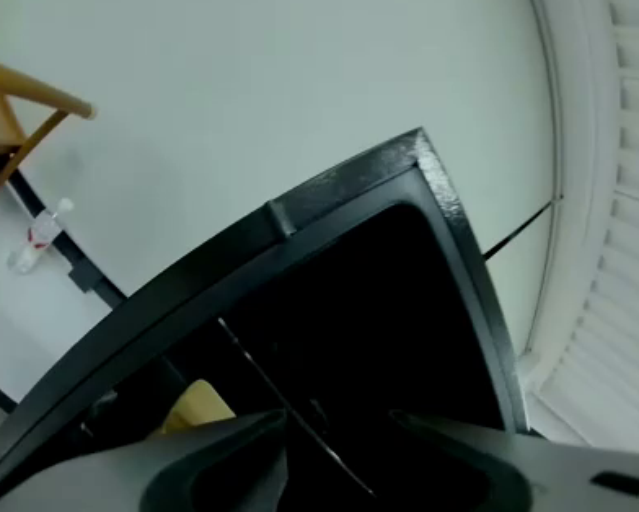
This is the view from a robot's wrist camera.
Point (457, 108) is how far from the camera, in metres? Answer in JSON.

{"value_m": 0.754}

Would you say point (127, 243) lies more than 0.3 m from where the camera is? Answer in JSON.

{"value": true}

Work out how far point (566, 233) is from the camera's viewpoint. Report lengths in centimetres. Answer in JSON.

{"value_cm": 123.9}

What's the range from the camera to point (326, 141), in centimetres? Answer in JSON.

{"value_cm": 65.7}

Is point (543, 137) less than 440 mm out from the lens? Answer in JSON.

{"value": false}

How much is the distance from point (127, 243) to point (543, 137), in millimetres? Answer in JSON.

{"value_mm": 1840}

